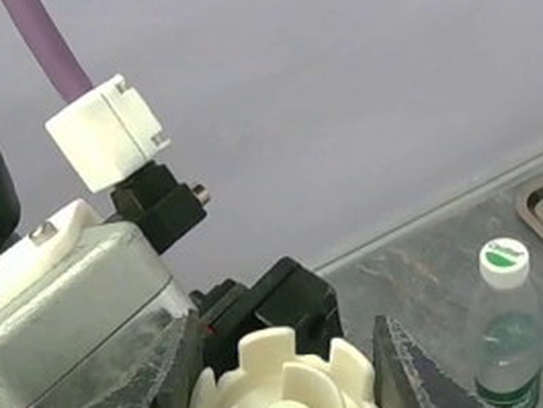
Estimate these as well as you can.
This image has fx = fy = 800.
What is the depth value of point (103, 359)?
Approximately 14.4 centimeters.
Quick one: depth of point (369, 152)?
Approximately 86.3 centimeters.
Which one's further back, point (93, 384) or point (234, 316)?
Point (234, 316).
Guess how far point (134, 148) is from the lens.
Approximately 16.3 centimeters.
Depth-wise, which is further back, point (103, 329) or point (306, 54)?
Point (306, 54).
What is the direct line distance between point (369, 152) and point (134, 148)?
Approximately 71.5 centimeters.
